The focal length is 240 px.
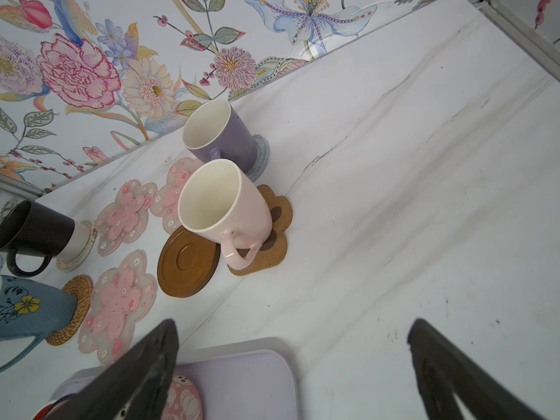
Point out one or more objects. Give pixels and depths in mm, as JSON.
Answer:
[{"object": "grey-blue woven coaster", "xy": [259, 152], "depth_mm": 393}, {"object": "paw-print coaster", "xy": [276, 233], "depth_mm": 320}, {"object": "tan woven coaster", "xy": [83, 296], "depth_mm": 438}]

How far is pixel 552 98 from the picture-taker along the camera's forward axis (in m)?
0.242

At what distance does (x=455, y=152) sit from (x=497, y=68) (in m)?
0.130

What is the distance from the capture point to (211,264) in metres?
0.340

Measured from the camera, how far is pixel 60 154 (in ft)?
2.107

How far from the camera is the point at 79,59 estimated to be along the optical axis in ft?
1.507

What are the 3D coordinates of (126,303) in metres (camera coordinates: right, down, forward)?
(-0.242, 0.137, 0.391)

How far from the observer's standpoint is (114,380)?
2.69 inches

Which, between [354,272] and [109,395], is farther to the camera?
[354,272]

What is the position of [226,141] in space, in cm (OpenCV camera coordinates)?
(-7.3, -8.9, 32.4)

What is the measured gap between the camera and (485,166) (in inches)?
9.70

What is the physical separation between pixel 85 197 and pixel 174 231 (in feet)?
1.182

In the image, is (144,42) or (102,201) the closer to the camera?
(144,42)

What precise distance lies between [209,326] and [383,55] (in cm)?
46.9

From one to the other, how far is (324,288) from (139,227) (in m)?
0.369

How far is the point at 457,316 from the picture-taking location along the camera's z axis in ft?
0.695

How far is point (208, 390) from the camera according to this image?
0.920 feet

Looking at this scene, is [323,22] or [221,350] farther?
[323,22]
